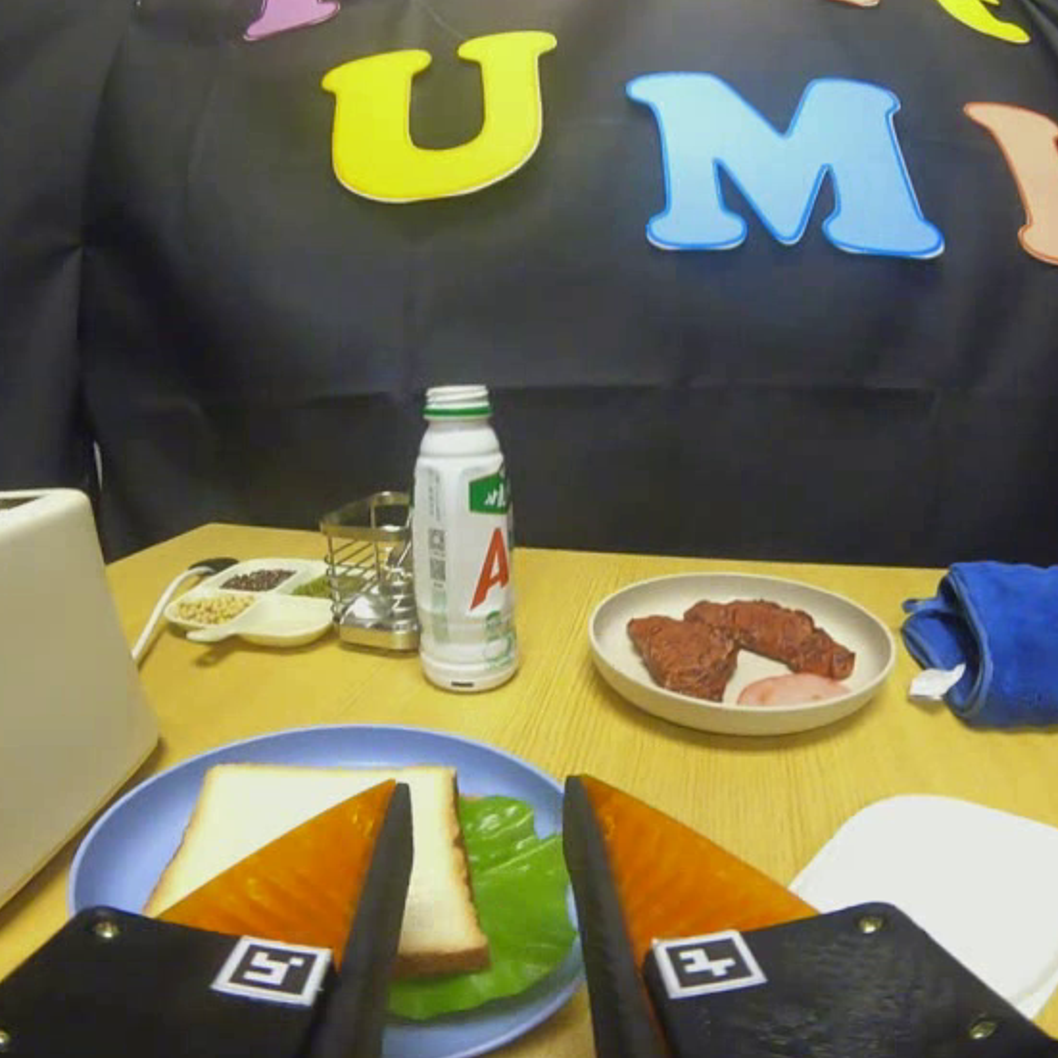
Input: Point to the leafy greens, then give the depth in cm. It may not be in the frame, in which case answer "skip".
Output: column 513, row 901, 18.5 centimeters
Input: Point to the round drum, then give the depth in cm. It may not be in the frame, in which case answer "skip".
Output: skip
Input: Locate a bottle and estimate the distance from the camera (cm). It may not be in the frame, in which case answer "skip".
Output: column 465, row 544, 36.6 centimeters
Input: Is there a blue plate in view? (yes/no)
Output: yes
